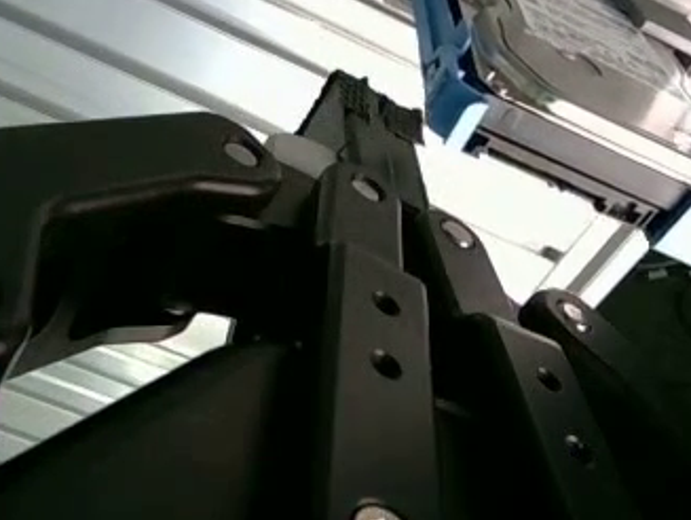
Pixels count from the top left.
Q1. If you stretched a string from pixel (184, 17) straight to the disk at (586, 87), how long would it be? Measure in millimeters.
A1. 197 millimeters

Q2. If you stretched a string from pixel (594, 313) straight to pixel (387, 149), how long would it be? Measure in millimeters.
A2. 46 millimeters

Q3. If you stretched a string from pixel (294, 113) straight to pixel (148, 20), how long would it be? Measure in millimeters.
A3. 80 millimeters

Q4. If you stretched a string from pixel (148, 493) straight to pixel (62, 229), how long would it be? Measure in millimeters.
A4. 32 millimeters

